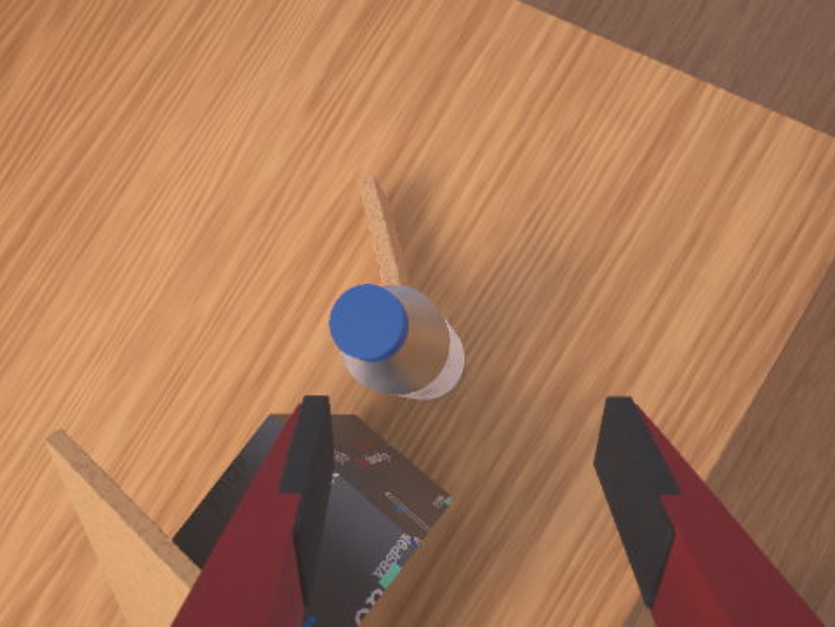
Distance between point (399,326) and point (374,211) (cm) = 15.7
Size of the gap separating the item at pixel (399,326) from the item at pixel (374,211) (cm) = 0.4
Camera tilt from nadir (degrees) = 14
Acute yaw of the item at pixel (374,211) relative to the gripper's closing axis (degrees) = 75
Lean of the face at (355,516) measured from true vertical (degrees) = 90
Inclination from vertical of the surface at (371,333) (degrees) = 90
